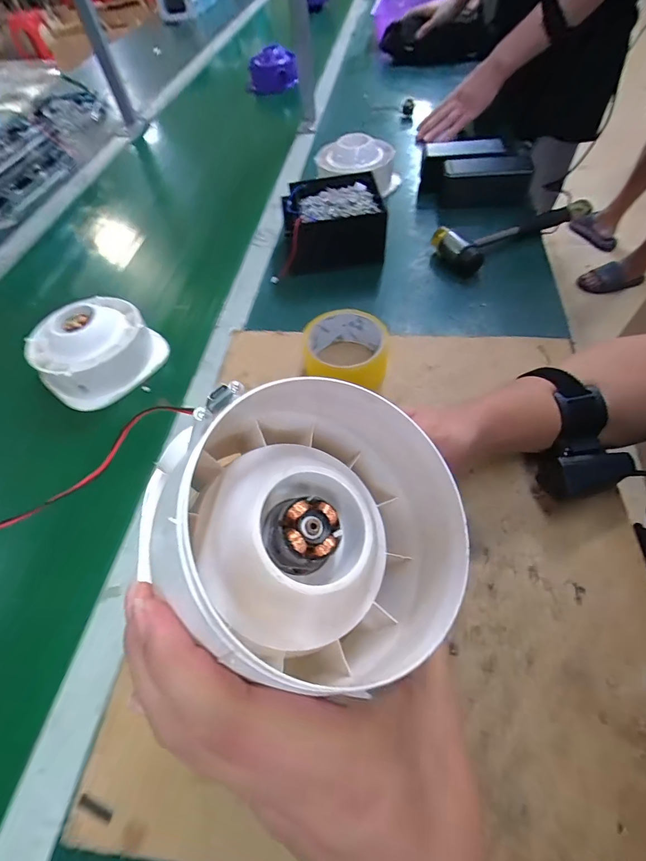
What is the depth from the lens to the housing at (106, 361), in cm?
45.9
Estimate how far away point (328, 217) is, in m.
0.521
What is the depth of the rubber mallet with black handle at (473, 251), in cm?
54.1
